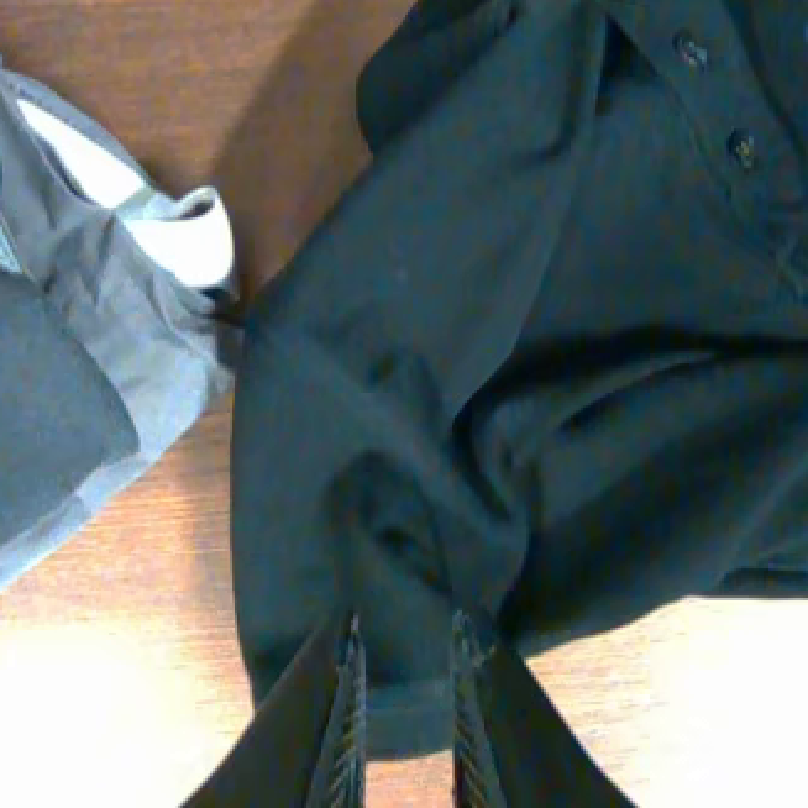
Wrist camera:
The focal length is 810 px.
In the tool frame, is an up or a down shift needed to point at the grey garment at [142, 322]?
down
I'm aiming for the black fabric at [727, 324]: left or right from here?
right
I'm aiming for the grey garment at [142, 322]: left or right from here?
left
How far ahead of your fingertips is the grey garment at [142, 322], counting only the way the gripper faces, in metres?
0.166 m
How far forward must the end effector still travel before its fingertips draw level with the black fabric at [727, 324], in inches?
7.3 in
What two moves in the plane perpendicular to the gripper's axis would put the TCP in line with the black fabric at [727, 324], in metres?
0.108 m right; 0.038 m down
